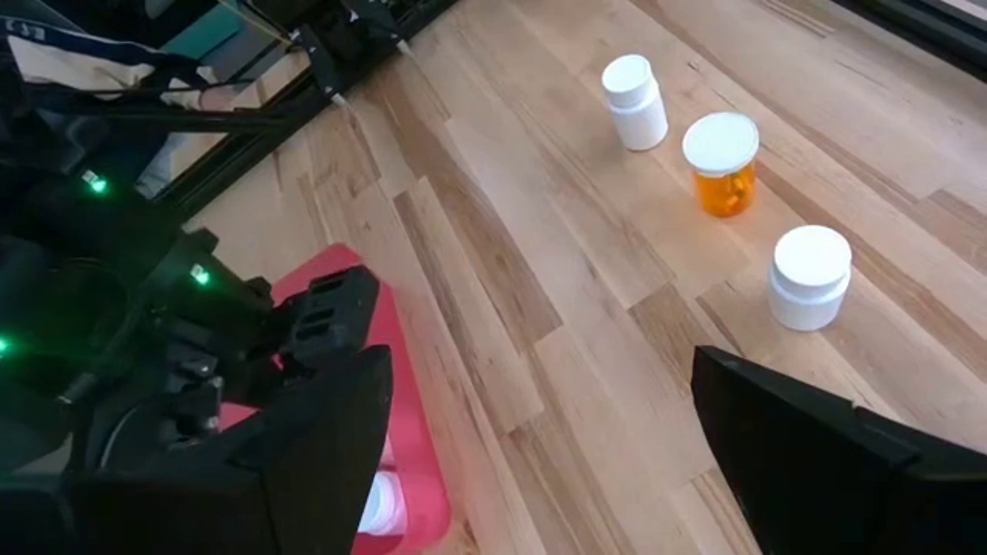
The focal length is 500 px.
Query: Would cropping away the right half of this picture keep the white cap at (720, 141) in view?
Result: No.
Query: Which way should the wrist camera pan, left or right, to bring the white cap at (720, 141) to the middle of the image?
Result: Right.
